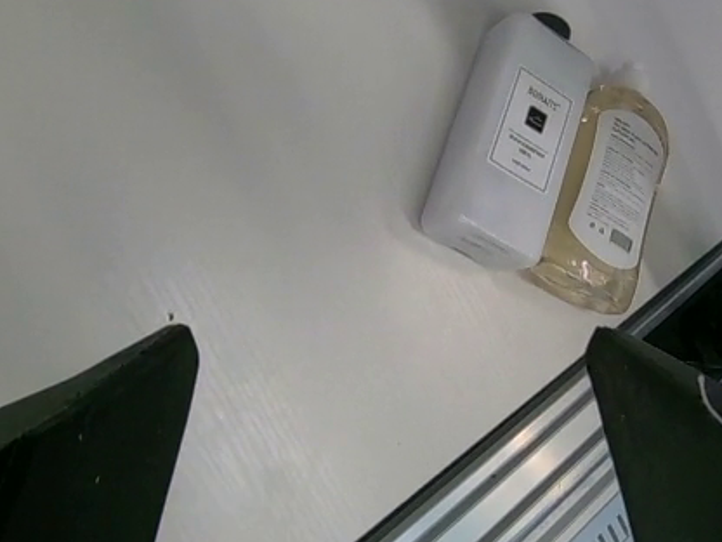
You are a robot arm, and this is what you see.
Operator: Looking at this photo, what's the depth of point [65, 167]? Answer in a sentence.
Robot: Point [65, 167] sits about 36.1 cm away.
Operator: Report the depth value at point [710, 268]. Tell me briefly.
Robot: 55.8 cm from the camera.
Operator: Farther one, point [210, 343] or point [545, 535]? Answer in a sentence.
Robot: Point [545, 535] is the more distant one.
